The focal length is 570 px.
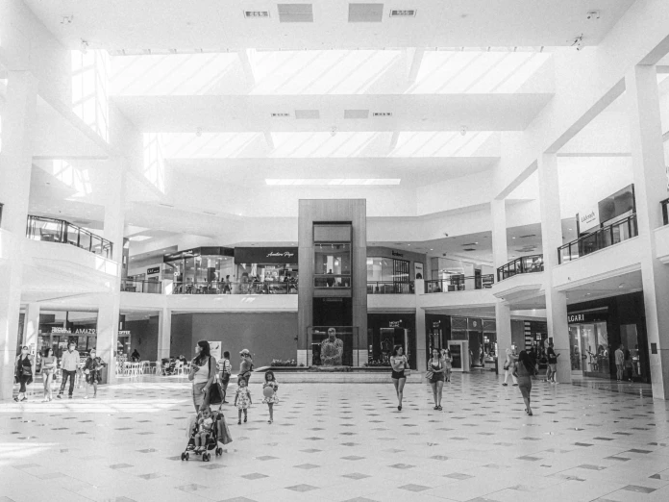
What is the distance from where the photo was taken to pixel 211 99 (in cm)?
2193

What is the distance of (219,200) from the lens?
1322 inches

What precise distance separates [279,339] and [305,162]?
12.1 m

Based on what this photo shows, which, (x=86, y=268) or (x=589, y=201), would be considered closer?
(x=86, y=268)

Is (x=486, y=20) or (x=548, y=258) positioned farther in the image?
(x=548, y=258)

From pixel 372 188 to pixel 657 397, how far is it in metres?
22.4

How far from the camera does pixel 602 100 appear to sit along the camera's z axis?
18305 millimetres

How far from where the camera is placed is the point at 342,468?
6.47 metres

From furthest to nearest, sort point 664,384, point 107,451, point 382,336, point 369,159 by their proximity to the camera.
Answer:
point 382,336 > point 369,159 > point 664,384 > point 107,451

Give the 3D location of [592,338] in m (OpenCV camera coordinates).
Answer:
(12.87, 4.39, 28.40)

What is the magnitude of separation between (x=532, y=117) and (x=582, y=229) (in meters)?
5.19

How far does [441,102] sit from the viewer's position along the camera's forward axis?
22324 mm

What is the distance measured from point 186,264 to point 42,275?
2105 cm

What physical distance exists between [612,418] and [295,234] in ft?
87.0

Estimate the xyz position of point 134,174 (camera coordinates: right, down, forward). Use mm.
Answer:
(-8863, -3380, 25195)

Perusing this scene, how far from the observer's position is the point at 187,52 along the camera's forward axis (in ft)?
67.8

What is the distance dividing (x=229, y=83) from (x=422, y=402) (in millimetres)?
13886

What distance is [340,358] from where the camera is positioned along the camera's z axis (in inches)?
1061

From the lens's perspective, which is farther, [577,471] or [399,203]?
[399,203]

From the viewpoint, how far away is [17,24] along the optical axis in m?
15.4

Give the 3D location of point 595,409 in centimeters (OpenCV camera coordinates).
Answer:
(580, 351, 1265)

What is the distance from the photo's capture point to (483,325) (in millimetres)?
41928

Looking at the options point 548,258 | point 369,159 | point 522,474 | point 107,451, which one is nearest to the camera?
point 522,474
